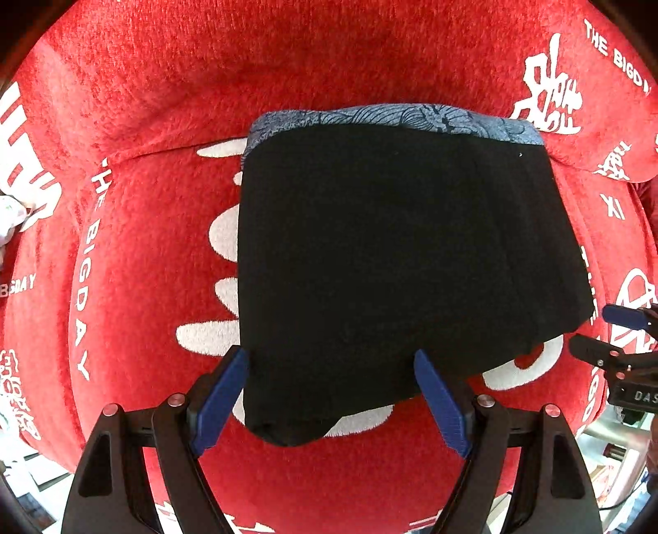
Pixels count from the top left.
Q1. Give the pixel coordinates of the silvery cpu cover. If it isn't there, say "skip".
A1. skip

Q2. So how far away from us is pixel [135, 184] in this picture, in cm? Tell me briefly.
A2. Somewhere near 21.7 cm.

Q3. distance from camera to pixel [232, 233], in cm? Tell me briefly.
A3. Somewhere near 20.3 cm.

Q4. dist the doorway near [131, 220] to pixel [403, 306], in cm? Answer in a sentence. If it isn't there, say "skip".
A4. skip

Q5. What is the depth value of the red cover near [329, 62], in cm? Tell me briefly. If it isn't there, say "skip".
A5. Maybe 16.0 cm.

